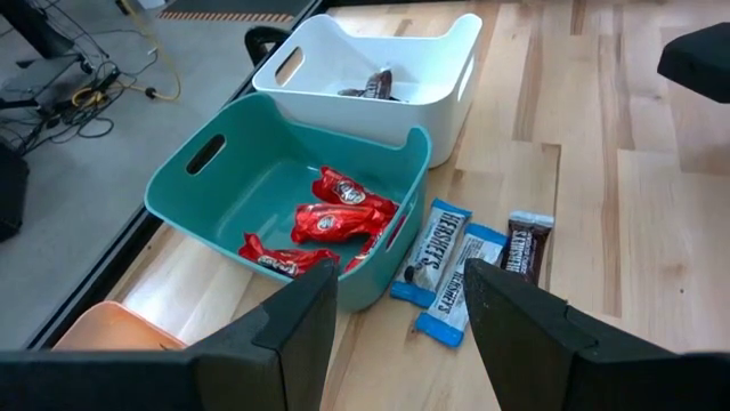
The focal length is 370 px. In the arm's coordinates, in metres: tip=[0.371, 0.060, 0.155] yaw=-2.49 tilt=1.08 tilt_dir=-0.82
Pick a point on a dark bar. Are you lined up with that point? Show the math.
Dark bar: at (527, 242)
Spot straight below the gripper: (433, 406)
Gap right in the image ~ 0.081 m
Gap up in the image ~ 0.101 m
Image right, in the arm's axes = (cos(yaw), sin(yaw)) = (cos(-2.49), sin(-2.49)) = (-0.795, -0.606)
Image up, in the arm's axes = (-sin(yaw), cos(yaw)) = (0.606, -0.795)
Move = gap right * image right + gap up * image up = 0.081 * (-0.795, -0.606) + 0.101 * (0.606, -0.795) = (-0.003, -0.129) m
New position = tip + move = (0.371, 0.060) + (-0.003, -0.129) = (0.368, -0.069) m
Length of the move = sqrt((-0.003)**2 + (-0.129)**2) = 0.129 m
Lined up (within 0.02 m)? 0.129 >= 0.02, so no
